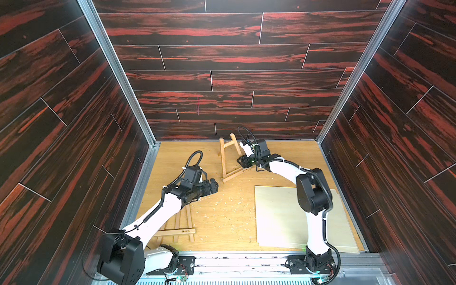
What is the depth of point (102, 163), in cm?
77.5
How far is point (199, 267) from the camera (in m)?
0.76
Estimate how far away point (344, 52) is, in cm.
80.7
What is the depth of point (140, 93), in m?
0.96
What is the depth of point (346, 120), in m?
0.97
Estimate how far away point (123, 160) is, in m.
0.93
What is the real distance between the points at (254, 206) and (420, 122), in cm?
71.8
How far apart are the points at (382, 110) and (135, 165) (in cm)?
128.1
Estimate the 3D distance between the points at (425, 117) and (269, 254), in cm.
77.3
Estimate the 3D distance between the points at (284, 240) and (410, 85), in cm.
78.5
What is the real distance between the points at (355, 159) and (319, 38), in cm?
60.2
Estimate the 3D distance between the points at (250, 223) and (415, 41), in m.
0.95
